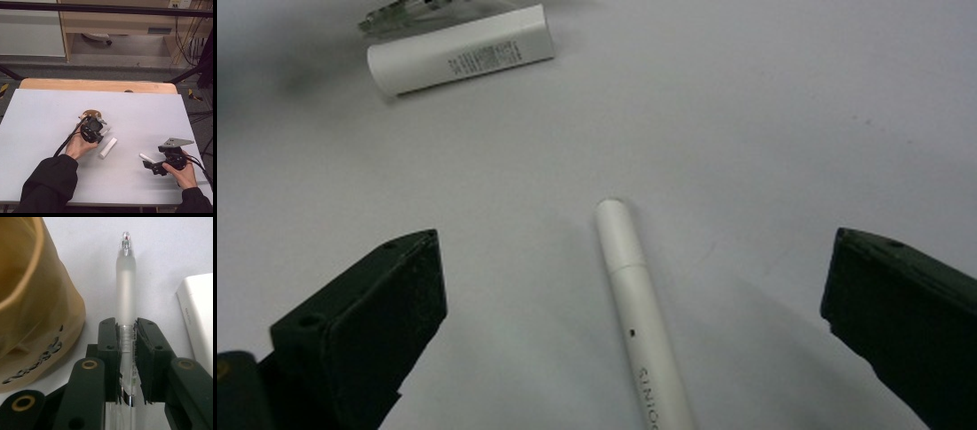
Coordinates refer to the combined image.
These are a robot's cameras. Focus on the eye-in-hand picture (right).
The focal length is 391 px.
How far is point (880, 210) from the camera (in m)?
0.129
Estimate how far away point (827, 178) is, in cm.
13.9
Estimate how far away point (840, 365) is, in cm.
10.8
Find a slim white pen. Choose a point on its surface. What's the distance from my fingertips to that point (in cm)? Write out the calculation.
Where the fingertips would meet: pixel (626, 237), depth ≈ 11.2 cm
Slim white pen: pixel (638, 313), depth ≈ 11.3 cm
Ahead = object depth - fingertip depth = 11.3 - 11.2 = 0.1 cm
Right of the fingertips ≈ 0.4 cm
Down from the fingertips ≈ 2.2 cm
Distance = √(ahead² + right² + down²) = √(0.1² + 0.4² + 2.2²) = 2.2 cm
